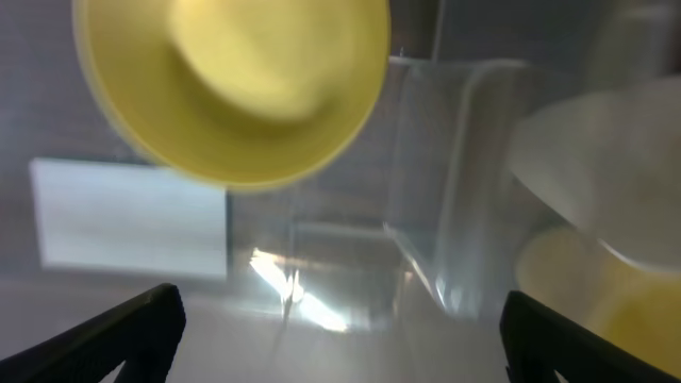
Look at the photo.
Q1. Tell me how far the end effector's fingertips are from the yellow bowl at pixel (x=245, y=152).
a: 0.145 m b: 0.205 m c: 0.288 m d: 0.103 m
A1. d: 0.103 m

